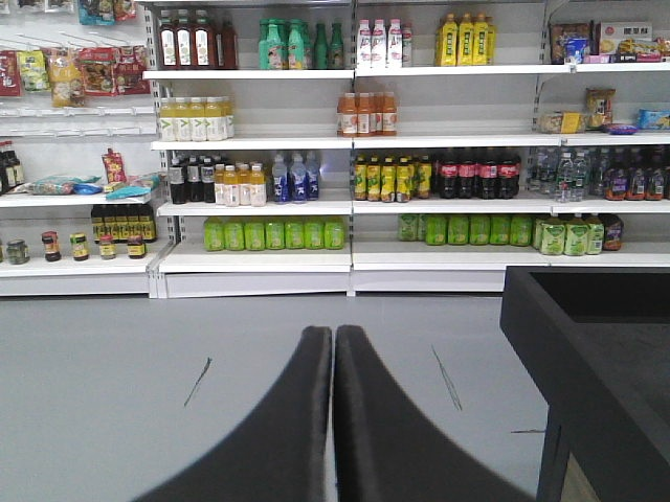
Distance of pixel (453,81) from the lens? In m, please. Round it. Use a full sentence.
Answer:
The distance from the camera to pixel (453,81) is 2.50 meters.
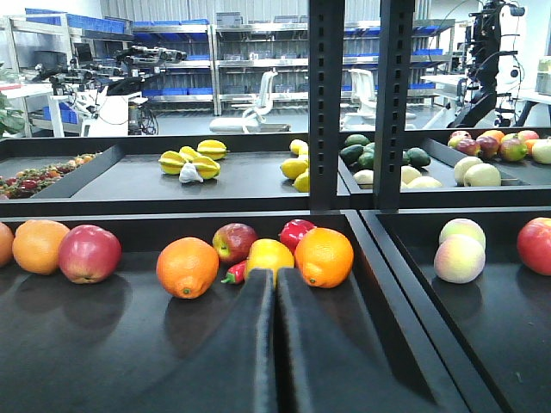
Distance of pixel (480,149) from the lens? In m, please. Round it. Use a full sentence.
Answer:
The distance from the camera to pixel (480,149) is 1.40 meters.
